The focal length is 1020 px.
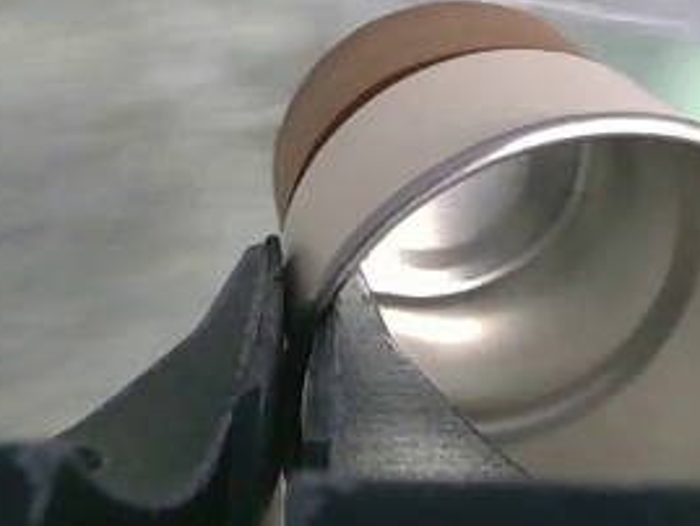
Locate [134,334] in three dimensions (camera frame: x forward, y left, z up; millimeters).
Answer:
(409, 86, -28)

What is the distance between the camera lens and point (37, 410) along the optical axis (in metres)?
0.380

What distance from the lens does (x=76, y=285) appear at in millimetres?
389

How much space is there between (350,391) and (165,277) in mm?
333

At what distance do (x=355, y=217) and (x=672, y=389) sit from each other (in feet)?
0.242

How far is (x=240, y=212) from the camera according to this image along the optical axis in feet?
1.467

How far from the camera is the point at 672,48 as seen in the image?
2.492 ft

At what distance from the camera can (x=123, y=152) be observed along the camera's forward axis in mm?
401

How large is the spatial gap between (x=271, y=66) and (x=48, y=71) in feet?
0.379

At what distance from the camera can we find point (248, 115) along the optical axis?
17.66 inches

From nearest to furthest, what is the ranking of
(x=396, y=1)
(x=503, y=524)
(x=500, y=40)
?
(x=503, y=524), (x=500, y=40), (x=396, y=1)

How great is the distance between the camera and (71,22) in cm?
38.0

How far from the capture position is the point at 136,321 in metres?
0.410

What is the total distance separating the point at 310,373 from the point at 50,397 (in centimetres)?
30.6

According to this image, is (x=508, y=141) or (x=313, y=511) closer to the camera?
(x=313, y=511)

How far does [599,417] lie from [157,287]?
0.272 meters

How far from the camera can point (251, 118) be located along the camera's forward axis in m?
0.450

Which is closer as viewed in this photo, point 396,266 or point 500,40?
point 500,40

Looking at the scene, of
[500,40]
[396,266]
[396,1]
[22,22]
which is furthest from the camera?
[396,1]

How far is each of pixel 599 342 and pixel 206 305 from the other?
27.8cm

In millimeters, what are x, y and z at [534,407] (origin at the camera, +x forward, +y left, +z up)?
(177, -32, -24)

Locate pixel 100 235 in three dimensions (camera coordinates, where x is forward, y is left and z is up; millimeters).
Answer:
(395, 96, 11)

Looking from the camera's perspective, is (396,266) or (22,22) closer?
(396,266)
